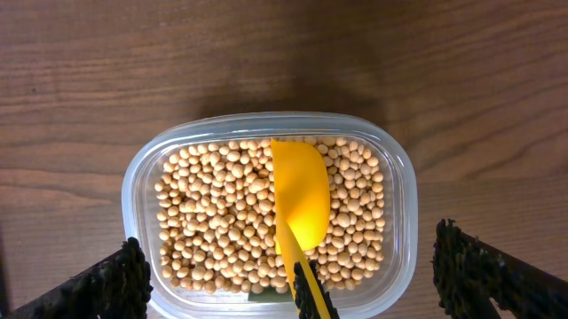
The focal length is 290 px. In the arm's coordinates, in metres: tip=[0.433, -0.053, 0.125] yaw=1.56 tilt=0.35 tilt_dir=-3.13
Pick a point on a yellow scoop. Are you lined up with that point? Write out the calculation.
Yellow scoop: pixel (300, 172)
Where the gripper would land: (282, 221)
Error right in the picture ~ 0.010 m
Error up in the picture ~ 0.024 m
Picture right, in the arm's axes = (cos(yaw), sin(yaw)) = (cos(1.56), sin(1.56)) = (0.011, 1.000)
Picture up, in the arm's axes = (-sin(yaw), cos(yaw)) = (-1.000, 0.011)
Move = error right * picture right + error up * picture up = 0.010 * (0.011, 1.000) + 0.024 * (-1.000, 0.011) = (-0.024, 0.010) m
Goal = tip + move = (0.433, -0.053) + (-0.024, 0.010) = (0.409, -0.043) m
Distance to move = sqrt((-0.024)**2 + 0.010**2) = 0.026 m
Lined up (within 0.02 m)? 0.026 >= 0.02, so no
